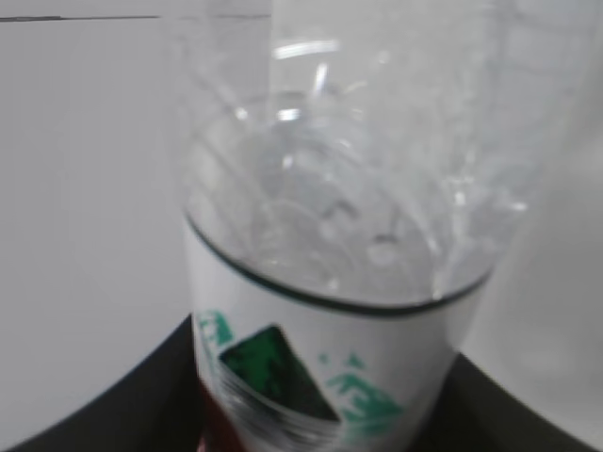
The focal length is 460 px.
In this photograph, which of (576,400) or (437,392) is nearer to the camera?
(437,392)

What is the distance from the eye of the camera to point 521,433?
7.1 centimetres

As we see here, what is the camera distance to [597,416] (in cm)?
21.0

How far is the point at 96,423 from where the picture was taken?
0.071 metres

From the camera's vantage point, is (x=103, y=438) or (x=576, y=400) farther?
(x=576, y=400)

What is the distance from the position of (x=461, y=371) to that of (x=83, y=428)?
6.6 cm

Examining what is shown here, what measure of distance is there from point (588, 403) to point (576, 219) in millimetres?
85

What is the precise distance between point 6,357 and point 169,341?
0.235 m

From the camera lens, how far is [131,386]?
0.082 meters

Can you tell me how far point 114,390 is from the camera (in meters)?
0.081

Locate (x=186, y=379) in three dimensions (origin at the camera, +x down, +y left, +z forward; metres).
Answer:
(0.033, 0.022, 0.090)

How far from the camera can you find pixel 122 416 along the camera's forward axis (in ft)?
0.238

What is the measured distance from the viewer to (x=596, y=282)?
0.203 metres

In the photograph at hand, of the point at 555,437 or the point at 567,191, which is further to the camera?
the point at 567,191

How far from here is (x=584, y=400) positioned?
21.6 cm

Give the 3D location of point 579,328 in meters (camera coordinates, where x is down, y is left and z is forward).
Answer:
(0.054, -0.127, 0.214)

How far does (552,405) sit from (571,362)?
2.9 cm
